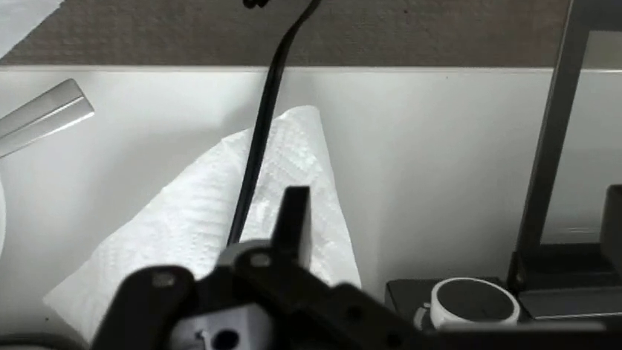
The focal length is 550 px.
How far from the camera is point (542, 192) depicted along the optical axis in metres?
0.288

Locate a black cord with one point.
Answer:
(273, 91)

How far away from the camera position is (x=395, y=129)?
31.7cm

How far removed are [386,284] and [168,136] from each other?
15.7cm

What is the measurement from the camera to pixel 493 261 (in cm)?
34.6

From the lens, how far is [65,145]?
29.0cm

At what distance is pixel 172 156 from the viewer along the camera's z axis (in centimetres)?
30.2

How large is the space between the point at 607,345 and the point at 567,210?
8.96 inches

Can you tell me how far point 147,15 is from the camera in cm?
101.3

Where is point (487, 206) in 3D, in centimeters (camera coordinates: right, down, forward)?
(11.0, 2.0, 33.5)

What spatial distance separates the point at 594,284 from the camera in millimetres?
319

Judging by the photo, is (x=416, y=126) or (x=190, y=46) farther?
(x=190, y=46)

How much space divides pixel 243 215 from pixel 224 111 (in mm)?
58

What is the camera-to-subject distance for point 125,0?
3.289 feet

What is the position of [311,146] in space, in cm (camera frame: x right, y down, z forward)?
(0.1, -1.5, 27.7)

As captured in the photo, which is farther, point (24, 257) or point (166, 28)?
point (166, 28)

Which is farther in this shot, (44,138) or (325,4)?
(325,4)

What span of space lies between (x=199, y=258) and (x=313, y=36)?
0.802m
